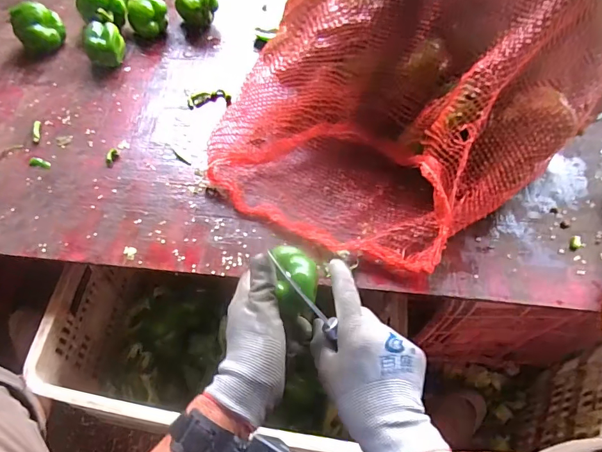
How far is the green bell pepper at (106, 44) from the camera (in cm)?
78.1
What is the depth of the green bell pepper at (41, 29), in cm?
80.8
